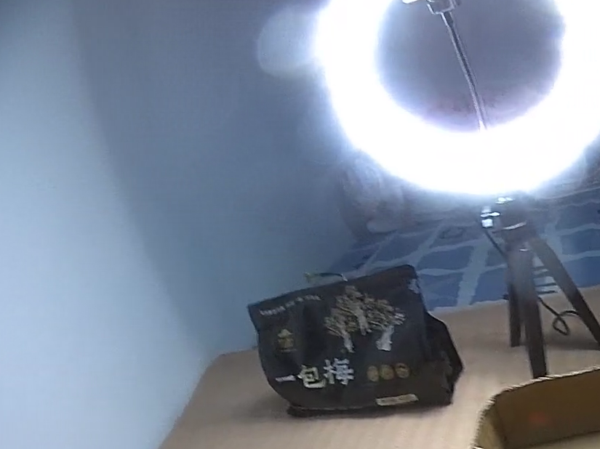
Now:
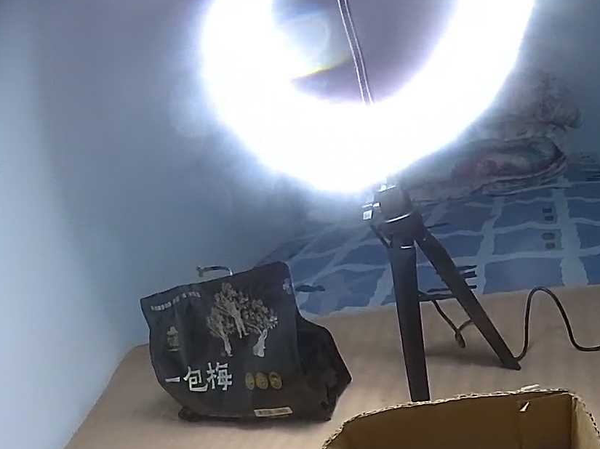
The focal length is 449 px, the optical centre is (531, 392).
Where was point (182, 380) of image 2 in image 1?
[296, 378]
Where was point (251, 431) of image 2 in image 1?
[372, 420]
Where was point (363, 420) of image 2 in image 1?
[511, 392]
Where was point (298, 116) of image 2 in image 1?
[420, 138]
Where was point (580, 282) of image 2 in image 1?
out of view
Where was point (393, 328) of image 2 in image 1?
[494, 322]
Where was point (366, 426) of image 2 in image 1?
[513, 398]
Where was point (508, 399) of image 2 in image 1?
out of view
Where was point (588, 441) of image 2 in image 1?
out of view
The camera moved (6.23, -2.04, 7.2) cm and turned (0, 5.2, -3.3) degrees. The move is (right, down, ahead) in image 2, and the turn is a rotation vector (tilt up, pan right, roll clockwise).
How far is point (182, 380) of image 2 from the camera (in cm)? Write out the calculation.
Match in image 1: (296, 378)
Lens distortion: too large to triangulate
Depth by eye ~ 37.9 cm
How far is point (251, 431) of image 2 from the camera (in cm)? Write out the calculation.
Match in image 1: (372, 420)
Lens distortion: too large to triangulate
Depth by eye ~ 38.4 cm
